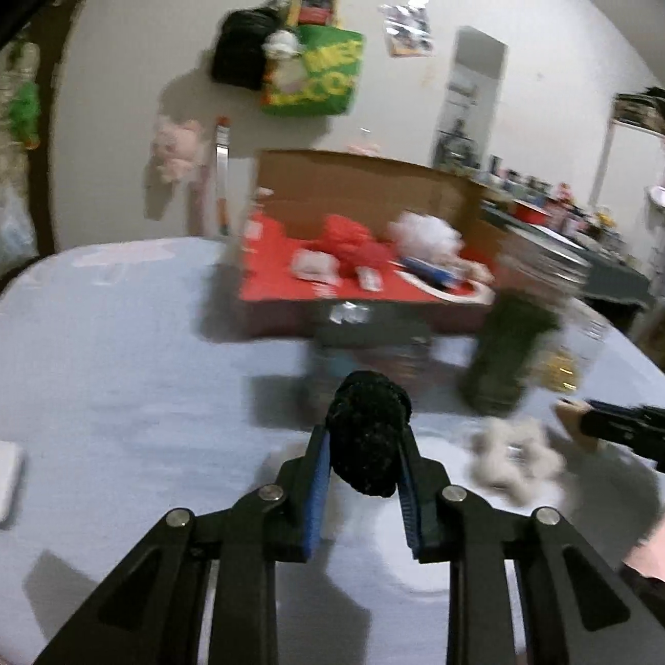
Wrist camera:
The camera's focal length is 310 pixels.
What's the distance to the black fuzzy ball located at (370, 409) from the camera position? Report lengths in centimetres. 11 centimetres
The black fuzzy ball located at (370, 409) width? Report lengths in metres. 0.03 metres
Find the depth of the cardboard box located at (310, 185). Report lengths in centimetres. 40 centimetres
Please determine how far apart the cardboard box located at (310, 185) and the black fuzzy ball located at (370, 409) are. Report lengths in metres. 0.40 metres
